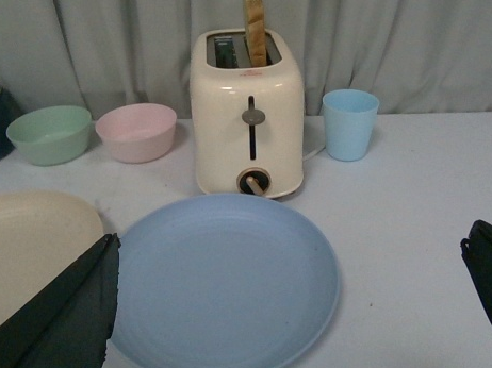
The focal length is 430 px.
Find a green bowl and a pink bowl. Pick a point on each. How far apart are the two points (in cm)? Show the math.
Green bowl: at (45, 124), depth ≈ 66.3 cm
Pink bowl: at (145, 144), depth ≈ 58.8 cm
Difference across the image ≈ 17.7 cm
Depth difference = 66.3 - 58.8 = 7.5 cm
Total distance = √(difference across the image² + depth difference²) = √(17.7² + 7.5²) = 19.2 cm
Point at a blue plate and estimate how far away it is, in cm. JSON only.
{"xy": [230, 280], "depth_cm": 41.5}
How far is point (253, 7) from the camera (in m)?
0.50
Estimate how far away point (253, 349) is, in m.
0.35
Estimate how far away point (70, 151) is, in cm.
61.0
